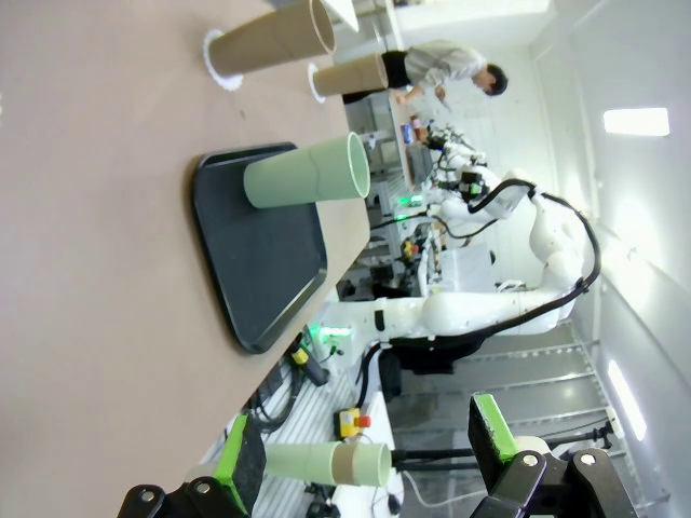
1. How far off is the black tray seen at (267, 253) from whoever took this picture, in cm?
56.4 cm.
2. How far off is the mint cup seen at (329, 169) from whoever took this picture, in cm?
47.1 cm.
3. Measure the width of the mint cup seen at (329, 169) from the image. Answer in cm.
Probably around 7.1 cm.
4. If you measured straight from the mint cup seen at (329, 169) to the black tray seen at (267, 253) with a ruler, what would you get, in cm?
Looks like 16.5 cm.
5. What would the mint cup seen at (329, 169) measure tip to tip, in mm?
Looks like 173 mm.
